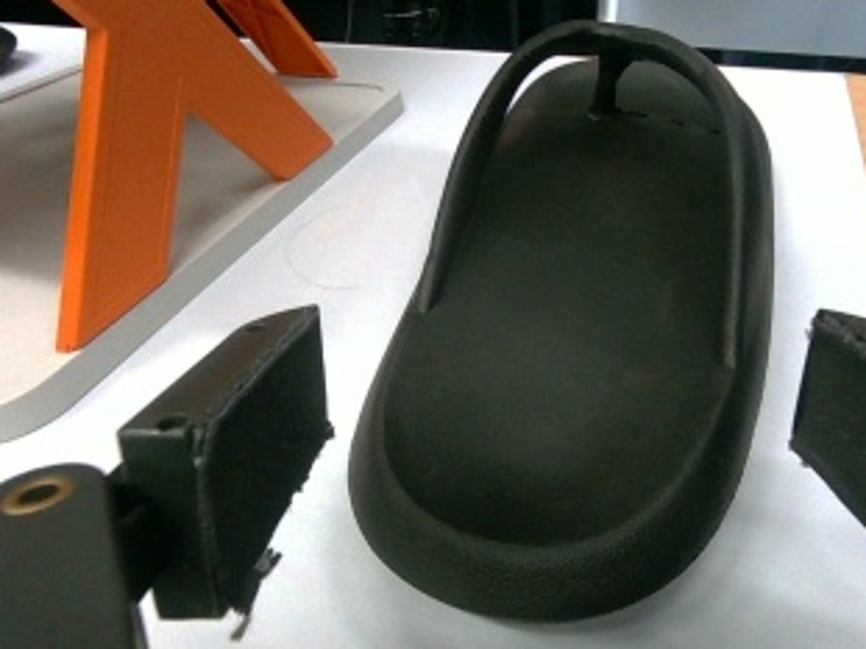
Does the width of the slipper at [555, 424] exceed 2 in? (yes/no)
Yes.
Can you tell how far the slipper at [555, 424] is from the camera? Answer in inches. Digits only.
5.5
